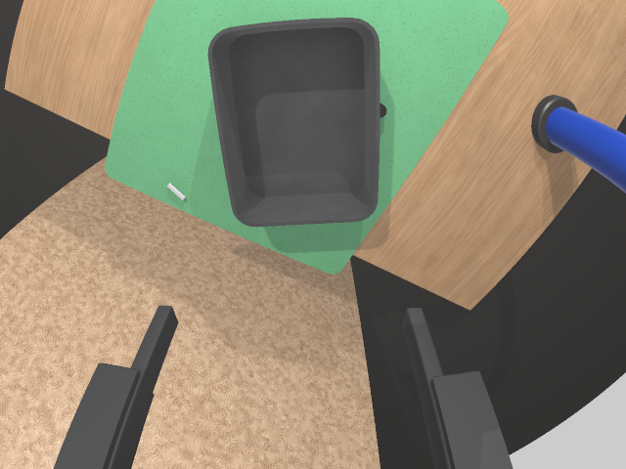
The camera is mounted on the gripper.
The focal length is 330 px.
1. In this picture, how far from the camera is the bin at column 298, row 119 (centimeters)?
39.7 cm
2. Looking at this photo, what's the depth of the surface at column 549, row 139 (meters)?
0.380 m
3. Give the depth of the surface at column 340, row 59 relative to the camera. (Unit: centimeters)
35.5 cm
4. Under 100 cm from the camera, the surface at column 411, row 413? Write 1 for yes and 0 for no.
0
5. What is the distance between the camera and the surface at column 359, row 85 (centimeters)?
37.3 cm
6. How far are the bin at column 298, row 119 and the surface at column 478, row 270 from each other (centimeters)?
40.7 cm
